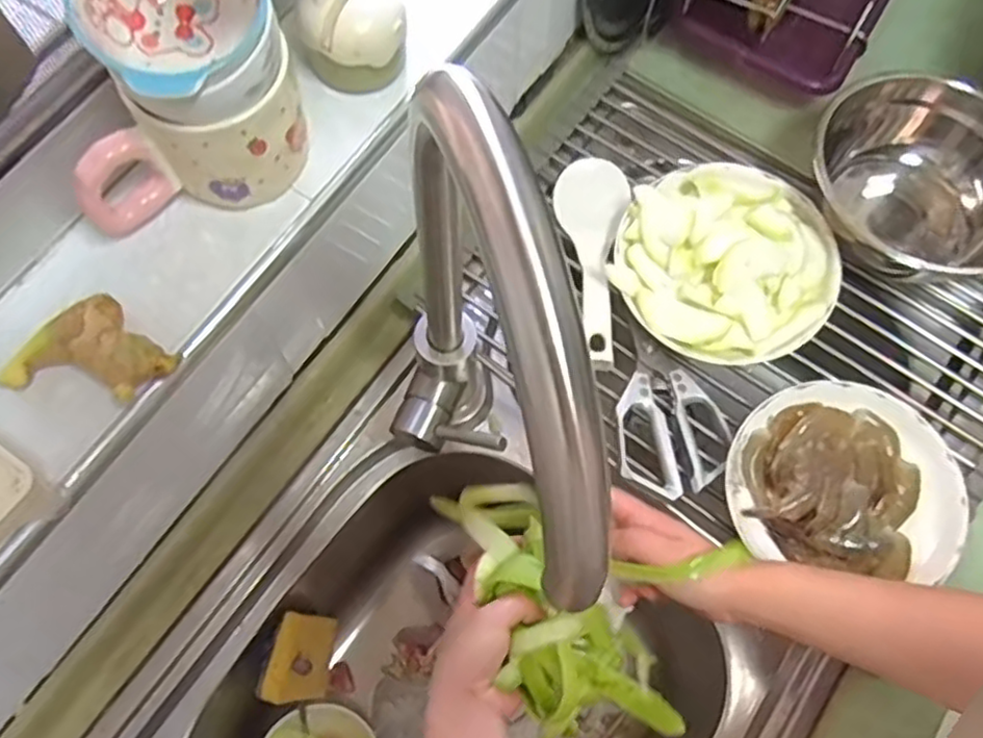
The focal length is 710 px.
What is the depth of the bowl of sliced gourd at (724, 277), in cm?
59.2
